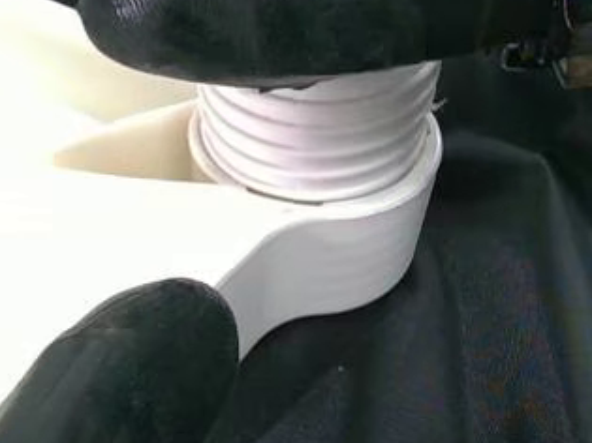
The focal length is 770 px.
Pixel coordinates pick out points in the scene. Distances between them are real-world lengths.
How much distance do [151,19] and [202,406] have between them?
48mm

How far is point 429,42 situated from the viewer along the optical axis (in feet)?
0.319

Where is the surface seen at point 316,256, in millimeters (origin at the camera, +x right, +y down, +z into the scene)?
(4, 7, 144)

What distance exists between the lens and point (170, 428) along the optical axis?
0.256 ft

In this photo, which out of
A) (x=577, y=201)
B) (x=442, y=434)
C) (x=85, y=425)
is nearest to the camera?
(x=85, y=425)

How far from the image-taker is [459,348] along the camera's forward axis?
0.509ft

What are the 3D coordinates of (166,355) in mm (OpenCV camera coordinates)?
(-14, 14, 81)

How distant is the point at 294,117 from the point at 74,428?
77mm

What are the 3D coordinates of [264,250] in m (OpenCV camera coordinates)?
(-0.005, 0.005, 0.137)

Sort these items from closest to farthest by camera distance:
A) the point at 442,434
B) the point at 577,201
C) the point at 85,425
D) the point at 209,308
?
the point at 85,425
the point at 209,308
the point at 442,434
the point at 577,201

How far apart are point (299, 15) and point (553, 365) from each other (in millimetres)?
92

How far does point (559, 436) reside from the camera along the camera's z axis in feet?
0.448

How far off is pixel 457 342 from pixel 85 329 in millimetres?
95

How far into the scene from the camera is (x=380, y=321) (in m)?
0.161

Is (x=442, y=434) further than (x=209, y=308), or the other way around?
(x=442, y=434)

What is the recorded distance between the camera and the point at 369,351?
15.5 cm

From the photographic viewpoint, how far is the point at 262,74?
0.100 meters

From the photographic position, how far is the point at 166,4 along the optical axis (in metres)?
0.097

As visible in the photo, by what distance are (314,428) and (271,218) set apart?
4.0cm

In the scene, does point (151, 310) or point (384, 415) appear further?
point (384, 415)

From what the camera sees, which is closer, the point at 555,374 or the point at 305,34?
the point at 305,34

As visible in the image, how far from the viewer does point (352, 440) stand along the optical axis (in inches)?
5.42

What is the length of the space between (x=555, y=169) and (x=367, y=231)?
7.8 cm
